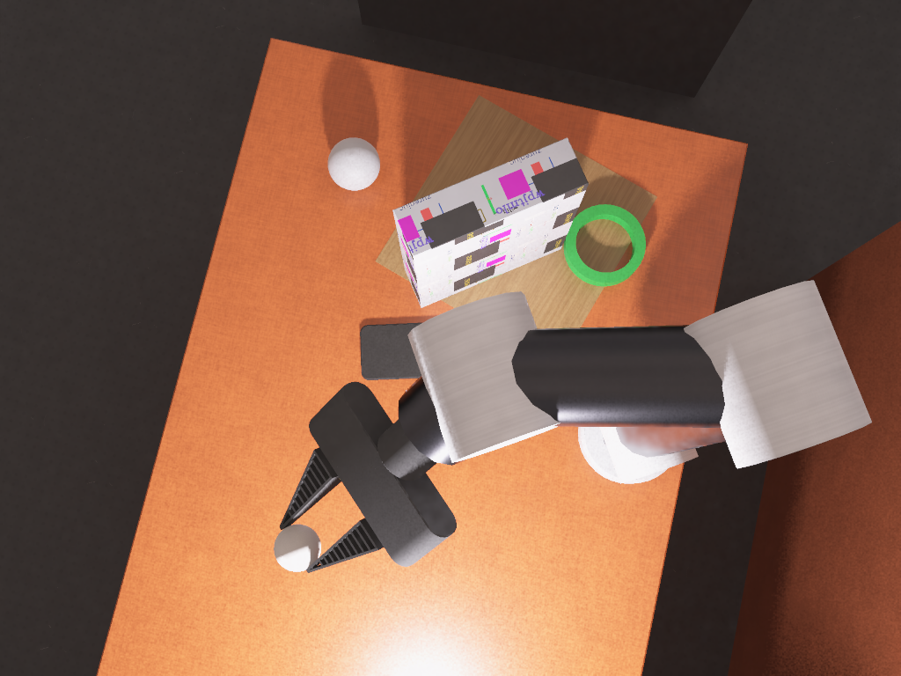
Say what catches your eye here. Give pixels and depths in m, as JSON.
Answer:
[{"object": "box", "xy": [490, 222], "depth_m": 1.103}]

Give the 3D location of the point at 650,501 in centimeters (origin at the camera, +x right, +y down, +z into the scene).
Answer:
(24.9, 20.3, 134.7)

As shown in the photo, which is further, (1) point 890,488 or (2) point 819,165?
(2) point 819,165

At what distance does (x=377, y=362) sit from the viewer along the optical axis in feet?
4.48

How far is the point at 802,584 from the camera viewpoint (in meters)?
1.66

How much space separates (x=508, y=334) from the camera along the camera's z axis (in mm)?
783

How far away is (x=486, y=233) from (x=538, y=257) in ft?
0.86

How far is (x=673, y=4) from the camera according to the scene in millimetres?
1772

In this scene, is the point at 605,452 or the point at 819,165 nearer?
the point at 605,452

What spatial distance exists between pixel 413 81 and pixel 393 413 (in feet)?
1.44

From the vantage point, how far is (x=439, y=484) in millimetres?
1350

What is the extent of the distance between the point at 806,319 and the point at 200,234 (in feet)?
5.07

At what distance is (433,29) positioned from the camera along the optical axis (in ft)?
6.82

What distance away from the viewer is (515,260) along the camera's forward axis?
4.388 ft

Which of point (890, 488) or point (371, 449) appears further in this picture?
point (890, 488)

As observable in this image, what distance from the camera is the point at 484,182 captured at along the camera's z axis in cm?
110.9

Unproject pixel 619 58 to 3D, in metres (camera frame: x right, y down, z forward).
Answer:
(0.316, -0.521, 2.015)

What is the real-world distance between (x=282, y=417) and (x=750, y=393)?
77.4 centimetres
